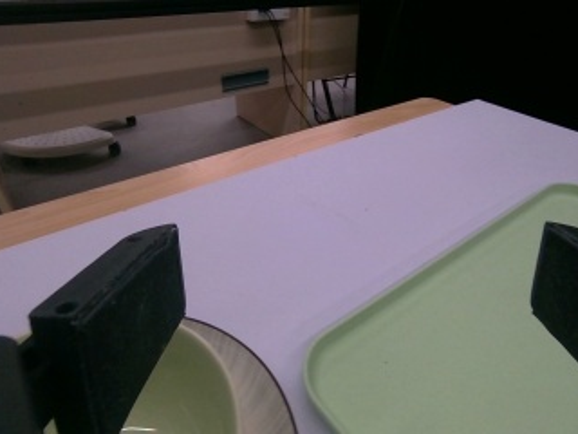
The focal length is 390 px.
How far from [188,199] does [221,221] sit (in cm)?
5.2

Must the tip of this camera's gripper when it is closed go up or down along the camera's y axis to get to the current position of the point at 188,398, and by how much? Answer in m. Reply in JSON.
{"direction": "down", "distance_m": 0.083}

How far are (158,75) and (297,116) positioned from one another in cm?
64.8

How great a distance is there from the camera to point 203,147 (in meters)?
1.824

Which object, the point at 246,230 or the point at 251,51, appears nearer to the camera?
the point at 246,230

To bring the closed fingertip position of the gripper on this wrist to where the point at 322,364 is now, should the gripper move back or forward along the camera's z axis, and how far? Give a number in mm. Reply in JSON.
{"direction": "forward", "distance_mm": 123}

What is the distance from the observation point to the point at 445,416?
0.209 meters

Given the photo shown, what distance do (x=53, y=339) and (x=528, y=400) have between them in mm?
247

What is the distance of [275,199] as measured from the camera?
39.3 centimetres

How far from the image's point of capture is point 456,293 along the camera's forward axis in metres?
0.284

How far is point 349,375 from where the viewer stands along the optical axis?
9.06 inches

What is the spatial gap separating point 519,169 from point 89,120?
1.238 meters

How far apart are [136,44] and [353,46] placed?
0.886m

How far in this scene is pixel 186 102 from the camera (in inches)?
55.77

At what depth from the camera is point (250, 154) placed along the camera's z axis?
51.2cm

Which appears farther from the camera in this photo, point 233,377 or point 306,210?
point 306,210

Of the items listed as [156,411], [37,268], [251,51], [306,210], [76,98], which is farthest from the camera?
[251,51]

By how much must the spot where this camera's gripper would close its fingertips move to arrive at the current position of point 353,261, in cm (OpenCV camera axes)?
(3.6, 2.9, 20.5)

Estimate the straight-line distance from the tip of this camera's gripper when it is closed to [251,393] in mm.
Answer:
128

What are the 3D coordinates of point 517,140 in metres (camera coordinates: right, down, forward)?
(0.316, -0.106, 0.520)

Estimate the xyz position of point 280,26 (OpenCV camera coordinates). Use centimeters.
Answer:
(-2.9, -70.9, 146.0)

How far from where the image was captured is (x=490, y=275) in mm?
299

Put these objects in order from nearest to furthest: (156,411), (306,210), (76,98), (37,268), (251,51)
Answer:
(156,411) < (37,268) < (306,210) < (76,98) < (251,51)

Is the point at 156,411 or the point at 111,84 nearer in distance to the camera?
the point at 156,411

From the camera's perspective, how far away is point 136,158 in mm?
1738

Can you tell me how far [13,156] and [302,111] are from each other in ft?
4.070

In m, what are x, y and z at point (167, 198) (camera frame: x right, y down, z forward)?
(-0.120, -0.019, 0.397)
